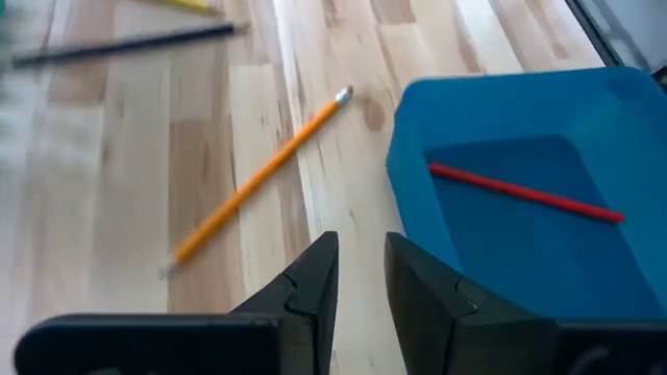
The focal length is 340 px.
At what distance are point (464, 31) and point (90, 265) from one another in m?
0.359

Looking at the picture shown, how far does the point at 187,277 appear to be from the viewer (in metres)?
0.205

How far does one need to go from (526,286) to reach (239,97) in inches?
9.91

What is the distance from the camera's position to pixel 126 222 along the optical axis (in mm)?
213

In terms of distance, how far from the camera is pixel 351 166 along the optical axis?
250 millimetres

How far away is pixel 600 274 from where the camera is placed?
0.245 m

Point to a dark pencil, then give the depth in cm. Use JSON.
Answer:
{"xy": [126, 44], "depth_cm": 26.5}

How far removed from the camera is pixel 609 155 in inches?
10.19

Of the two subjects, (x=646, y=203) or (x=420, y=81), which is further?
(x=646, y=203)

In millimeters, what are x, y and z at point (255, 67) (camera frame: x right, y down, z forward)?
(-65, -100, 274)

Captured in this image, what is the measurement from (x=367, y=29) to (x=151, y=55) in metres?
0.185

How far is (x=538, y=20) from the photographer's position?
348mm

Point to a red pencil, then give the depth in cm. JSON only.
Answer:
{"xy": [522, 192], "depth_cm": 25.7}

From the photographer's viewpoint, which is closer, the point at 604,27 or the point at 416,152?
the point at 416,152

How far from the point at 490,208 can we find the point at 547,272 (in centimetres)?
5.9

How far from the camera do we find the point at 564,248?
0.249 m

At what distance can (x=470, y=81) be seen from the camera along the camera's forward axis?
20.8cm

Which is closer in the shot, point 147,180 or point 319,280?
point 319,280

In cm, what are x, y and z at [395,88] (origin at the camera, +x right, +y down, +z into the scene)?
(5.1, -8.7, 28.6)
